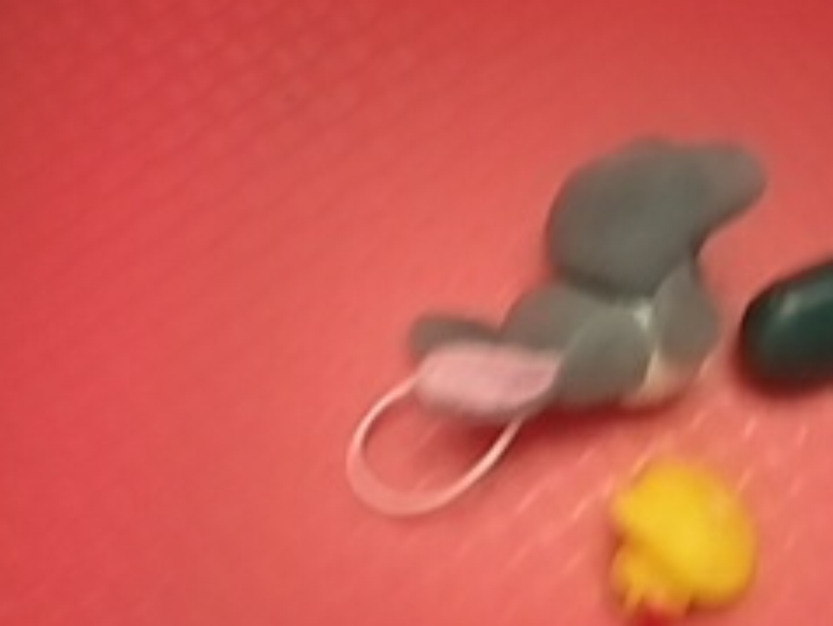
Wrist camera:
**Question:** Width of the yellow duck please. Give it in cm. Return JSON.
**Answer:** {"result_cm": 3.0}

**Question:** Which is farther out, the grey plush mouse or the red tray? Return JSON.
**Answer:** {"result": "red tray"}

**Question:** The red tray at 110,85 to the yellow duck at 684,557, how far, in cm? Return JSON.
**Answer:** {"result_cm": 19.4}

